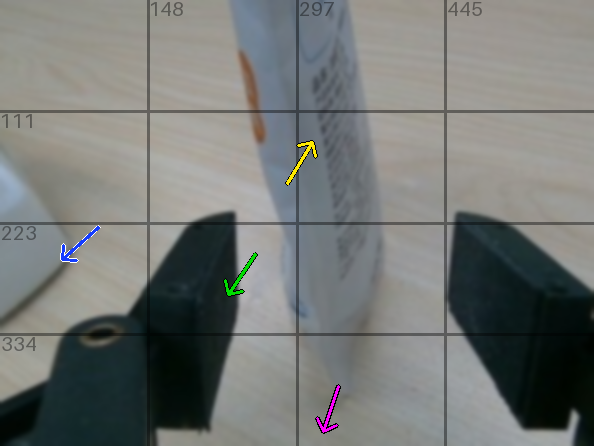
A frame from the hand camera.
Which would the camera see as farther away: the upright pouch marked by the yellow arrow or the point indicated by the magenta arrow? the point indicated by the magenta arrow
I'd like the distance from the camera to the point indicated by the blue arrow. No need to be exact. 22cm
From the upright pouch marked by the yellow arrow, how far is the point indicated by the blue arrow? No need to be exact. 17cm
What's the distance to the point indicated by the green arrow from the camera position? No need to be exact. 9cm
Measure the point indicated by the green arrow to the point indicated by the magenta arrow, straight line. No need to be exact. 9cm
